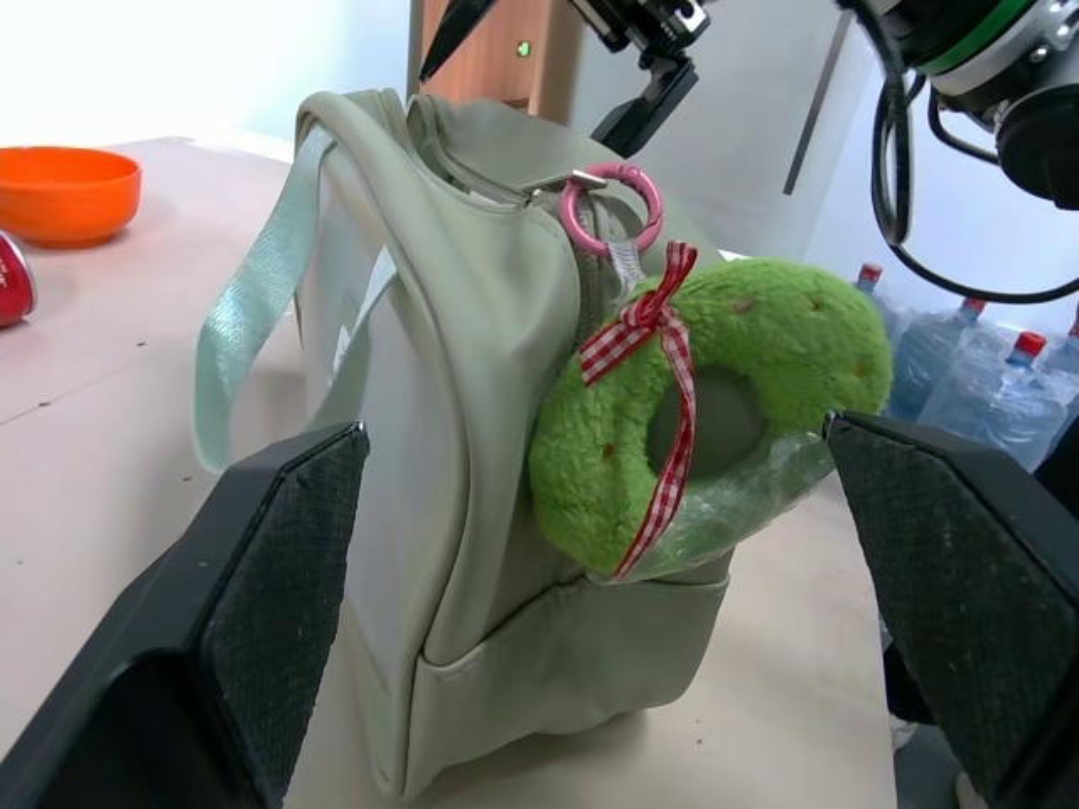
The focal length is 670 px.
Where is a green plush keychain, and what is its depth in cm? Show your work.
Location: (784, 341)
Edges: (574, 557), (825, 272)
Size in pixels = sqrt((825 - 574)**2 + (557 - 272)**2) = 380 px
True size ~ 7.6 cm
Distance from the camera = focal length * true size / size in pixels = 670 * 7.6 / 380 = 13.4 cm
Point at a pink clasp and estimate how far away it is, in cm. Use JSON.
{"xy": [624, 172], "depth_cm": 16.0}
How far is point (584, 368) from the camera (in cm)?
13.4
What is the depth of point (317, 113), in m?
0.172
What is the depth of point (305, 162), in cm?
20.1
